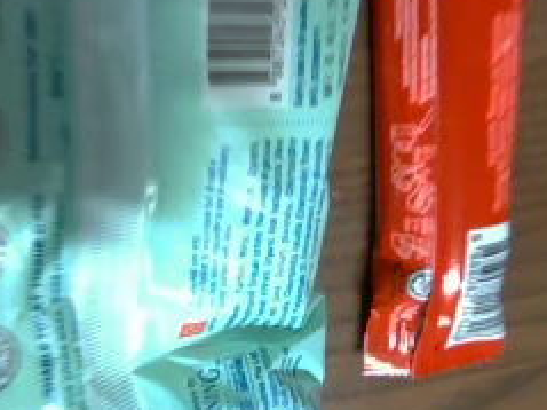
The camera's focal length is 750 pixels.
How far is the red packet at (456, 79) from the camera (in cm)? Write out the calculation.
True size ≈ 2.7 cm
Edge pixels: (376, 77), (515, 81)
Size in pixels = √((515 - 376)² + (81 - 77)²) = 139 px
Depth = focal length · true size / size in pixels = 750 · 2.7 / 139 = 14.6 cm
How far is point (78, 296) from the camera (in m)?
0.12
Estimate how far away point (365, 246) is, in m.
0.16
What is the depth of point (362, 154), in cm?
15.4
